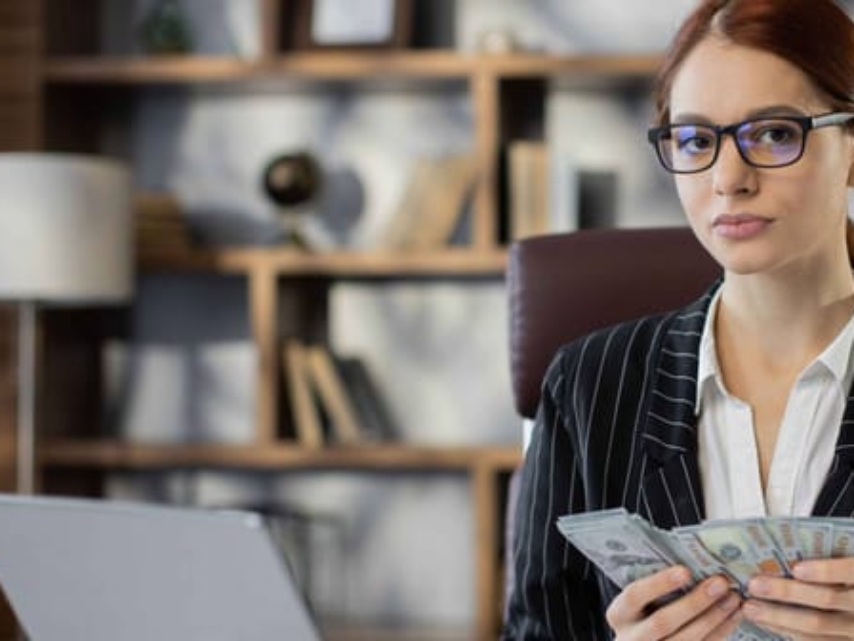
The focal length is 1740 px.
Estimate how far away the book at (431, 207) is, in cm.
371.3
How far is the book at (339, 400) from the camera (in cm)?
372.3
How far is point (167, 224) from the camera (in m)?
3.768
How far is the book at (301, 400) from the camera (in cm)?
370.1
